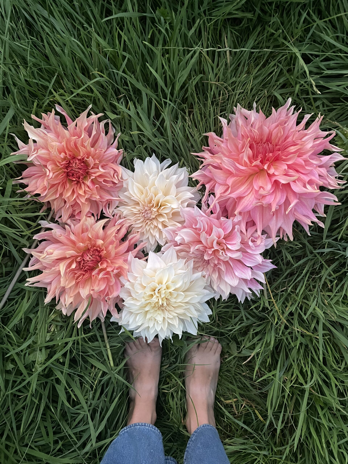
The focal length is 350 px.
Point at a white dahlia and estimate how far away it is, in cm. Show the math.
Position in the image: (163, 297)
Edges: (112, 317), (209, 287)
Size in pixels = sqrt((209 - 112)^2 + (317 - 287)^2) = 102 px
Actual size: about 20.7 cm
Depth = focal length * actual size / size in pixels = 350 * 20.7 / 102 = 71.0 cm
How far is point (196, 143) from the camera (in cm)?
83.0
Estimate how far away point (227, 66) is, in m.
0.828
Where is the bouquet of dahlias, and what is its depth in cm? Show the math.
Position in the image: (167, 215)
Edges: (26, 250), (337, 178)
Size in pixels = sqrt((337 - 26)^2 + (250 - 178)^2) = 319 px
Actual size: about 65.0 cm
Depth = focal length * actual size / size in pixels = 350 * 65.0 / 319 = 71.3 cm
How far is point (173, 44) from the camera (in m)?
0.782
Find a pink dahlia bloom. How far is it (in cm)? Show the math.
Position in the image: (270, 170)
Edges: (199, 153), (337, 188)
Size in pixels = sqrt((337 - 199)^2 + (188 - 153)^2) = 142 px
Actual size: about 27.1 cm
Depth = focal length * actual size / size in pixels = 350 * 27.1 / 142 = 66.8 cm
